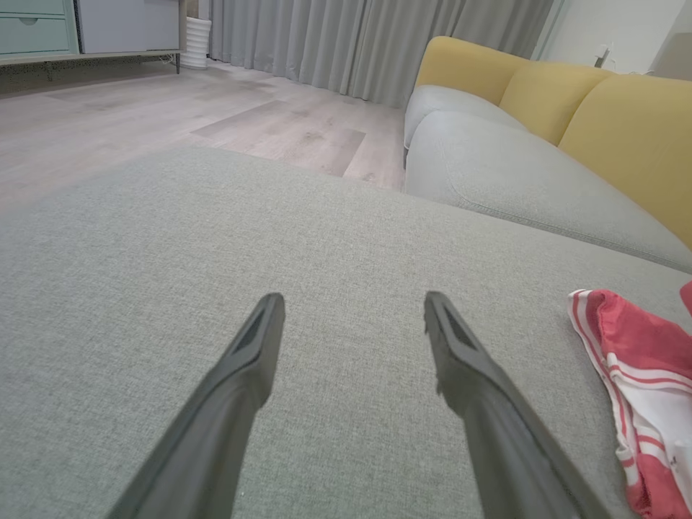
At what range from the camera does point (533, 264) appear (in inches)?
13.69

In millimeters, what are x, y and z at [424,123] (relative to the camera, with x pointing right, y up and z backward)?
(321, 552, -1443)

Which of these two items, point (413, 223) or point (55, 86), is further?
point (55, 86)

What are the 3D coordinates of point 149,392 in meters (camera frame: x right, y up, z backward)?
(-0.100, -0.068, -0.176)

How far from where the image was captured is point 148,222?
29.2cm

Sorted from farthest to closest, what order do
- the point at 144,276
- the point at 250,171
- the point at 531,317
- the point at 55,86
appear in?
the point at 55,86, the point at 250,171, the point at 531,317, the point at 144,276

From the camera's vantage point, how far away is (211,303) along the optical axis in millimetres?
227

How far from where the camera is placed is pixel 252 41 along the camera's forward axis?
11.459ft

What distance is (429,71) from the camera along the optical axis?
262.8 cm

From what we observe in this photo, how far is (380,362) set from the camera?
0.213 metres

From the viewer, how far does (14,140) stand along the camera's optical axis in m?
1.198

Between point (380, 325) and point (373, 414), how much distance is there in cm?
6.5

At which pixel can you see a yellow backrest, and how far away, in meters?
(649, 144), 0.964 meters

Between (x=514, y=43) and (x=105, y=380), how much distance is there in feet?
12.857

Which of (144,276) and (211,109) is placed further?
(211,109)

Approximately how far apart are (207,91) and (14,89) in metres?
1.035

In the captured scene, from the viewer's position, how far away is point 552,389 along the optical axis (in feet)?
0.721

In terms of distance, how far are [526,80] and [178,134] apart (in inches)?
79.19
